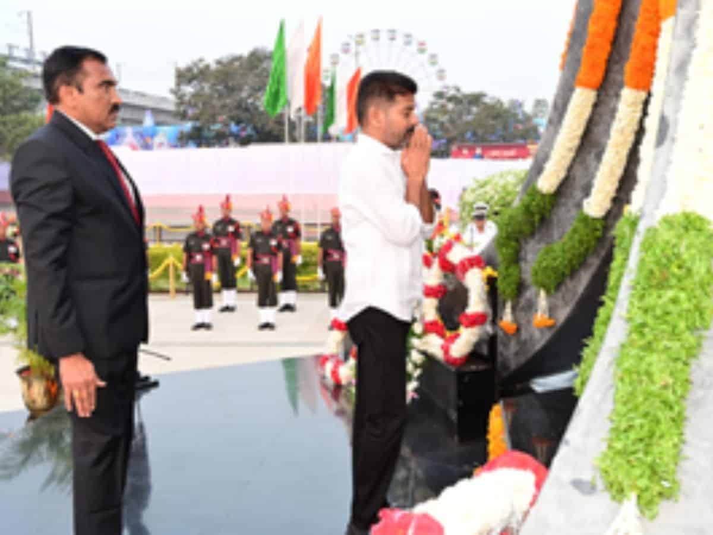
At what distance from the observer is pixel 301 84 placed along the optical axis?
1126 centimetres

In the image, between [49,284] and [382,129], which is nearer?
[49,284]

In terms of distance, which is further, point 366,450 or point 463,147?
point 463,147

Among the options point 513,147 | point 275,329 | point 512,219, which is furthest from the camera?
point 513,147

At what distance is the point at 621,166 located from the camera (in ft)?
9.36

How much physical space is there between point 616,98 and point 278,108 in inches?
349

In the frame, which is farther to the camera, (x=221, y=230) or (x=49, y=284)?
(x=221, y=230)

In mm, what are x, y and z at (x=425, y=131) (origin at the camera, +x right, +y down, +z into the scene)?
(236, -465, 2297)

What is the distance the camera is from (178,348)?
7816mm

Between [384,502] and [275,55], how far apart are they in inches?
383

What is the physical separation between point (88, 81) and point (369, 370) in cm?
132

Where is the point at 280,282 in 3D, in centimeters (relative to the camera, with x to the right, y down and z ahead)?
(-121, 24, 1064)

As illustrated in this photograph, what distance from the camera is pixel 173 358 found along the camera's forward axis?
7.23 m

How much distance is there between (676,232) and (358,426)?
1292 mm

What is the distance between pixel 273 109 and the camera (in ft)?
36.8

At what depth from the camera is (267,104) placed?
1123 centimetres

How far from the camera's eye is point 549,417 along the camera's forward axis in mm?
3482

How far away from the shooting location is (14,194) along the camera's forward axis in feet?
6.30

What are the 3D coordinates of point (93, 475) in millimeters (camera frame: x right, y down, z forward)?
(-814, 645, 2086)

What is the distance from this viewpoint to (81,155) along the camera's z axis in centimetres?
202

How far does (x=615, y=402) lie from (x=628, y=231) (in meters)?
0.66

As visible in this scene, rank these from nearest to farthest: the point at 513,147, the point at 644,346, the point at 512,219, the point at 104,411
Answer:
the point at 644,346 < the point at 104,411 < the point at 512,219 < the point at 513,147

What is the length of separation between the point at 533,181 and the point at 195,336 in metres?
6.10
